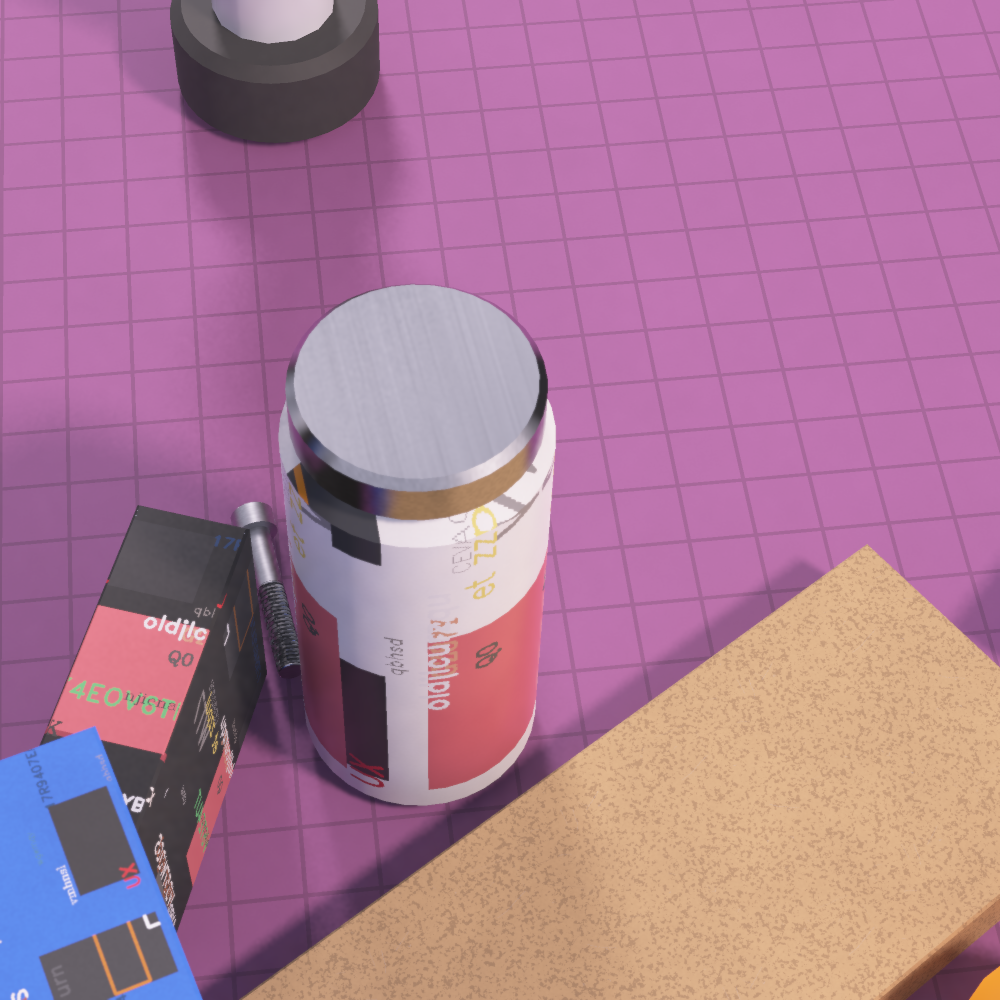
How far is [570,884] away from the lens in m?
0.562

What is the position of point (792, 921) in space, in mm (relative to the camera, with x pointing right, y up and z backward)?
(73, -106, -557)

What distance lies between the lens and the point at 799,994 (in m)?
0.546

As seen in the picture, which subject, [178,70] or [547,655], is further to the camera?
[178,70]

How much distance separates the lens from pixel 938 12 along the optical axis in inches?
30.85

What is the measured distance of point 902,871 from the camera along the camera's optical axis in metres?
0.566

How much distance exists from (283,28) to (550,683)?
0.237m

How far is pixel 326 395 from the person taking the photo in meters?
0.490

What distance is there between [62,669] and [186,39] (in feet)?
0.724

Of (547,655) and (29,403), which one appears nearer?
(547,655)

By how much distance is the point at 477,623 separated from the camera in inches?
20.67

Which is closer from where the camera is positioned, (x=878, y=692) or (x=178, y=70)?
(x=878, y=692)

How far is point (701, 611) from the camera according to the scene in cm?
63.9

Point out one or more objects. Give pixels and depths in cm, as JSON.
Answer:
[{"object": "box", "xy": [171, 682], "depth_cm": 53.6}]

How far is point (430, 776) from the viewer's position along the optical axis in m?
0.581

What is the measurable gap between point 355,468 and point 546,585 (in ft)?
0.564

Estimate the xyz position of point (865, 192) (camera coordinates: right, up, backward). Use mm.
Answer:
(121, 102, -734)

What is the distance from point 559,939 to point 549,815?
34 mm
